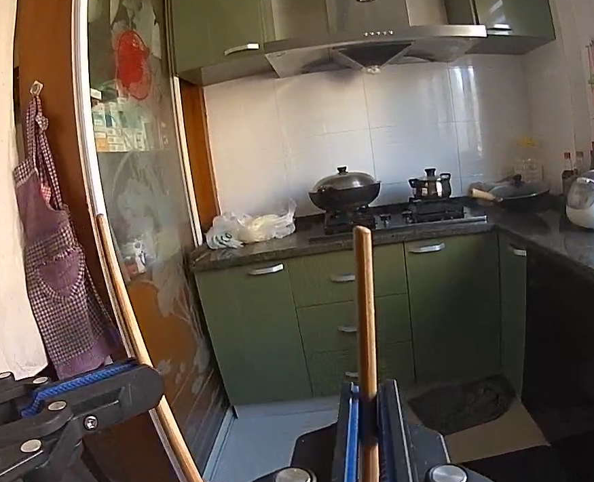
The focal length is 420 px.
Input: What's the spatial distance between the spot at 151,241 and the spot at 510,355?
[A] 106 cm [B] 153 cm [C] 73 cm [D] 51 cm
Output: B
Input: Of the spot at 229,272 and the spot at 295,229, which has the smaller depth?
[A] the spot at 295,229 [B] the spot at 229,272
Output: B
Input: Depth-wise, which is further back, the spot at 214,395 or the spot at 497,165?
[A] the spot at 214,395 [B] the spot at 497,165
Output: B
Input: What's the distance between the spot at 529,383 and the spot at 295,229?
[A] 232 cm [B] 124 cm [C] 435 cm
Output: B
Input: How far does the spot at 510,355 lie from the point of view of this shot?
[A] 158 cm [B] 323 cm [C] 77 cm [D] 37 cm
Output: A
